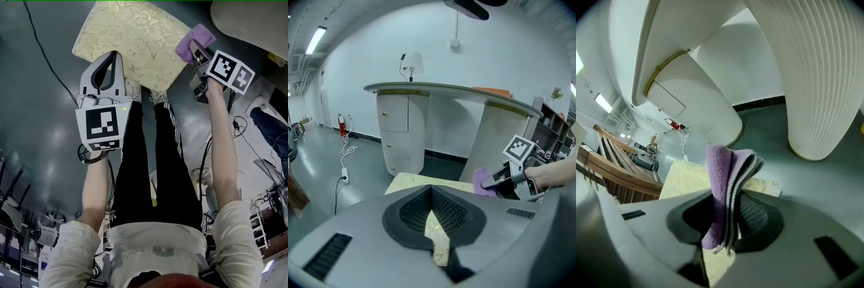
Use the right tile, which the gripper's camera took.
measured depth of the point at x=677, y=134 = 2102 millimetres.
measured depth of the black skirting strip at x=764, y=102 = 685 millimetres.
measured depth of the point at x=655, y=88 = 339 millimetres.
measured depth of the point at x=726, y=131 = 650 millimetres.
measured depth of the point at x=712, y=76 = 653 millimetres.
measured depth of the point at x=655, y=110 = 1826 millimetres.
